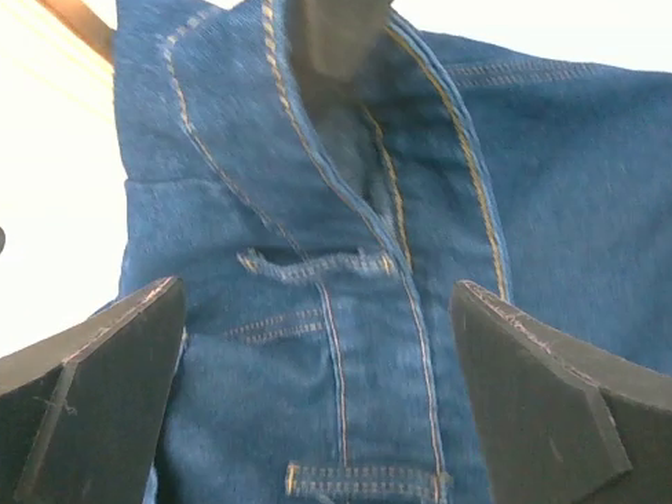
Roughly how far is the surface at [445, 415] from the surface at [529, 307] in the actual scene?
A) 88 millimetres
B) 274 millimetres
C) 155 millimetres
A
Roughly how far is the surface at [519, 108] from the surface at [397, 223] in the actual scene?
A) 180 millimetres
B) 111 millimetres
B
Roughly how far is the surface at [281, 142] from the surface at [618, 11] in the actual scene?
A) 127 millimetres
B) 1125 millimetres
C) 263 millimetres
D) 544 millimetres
C
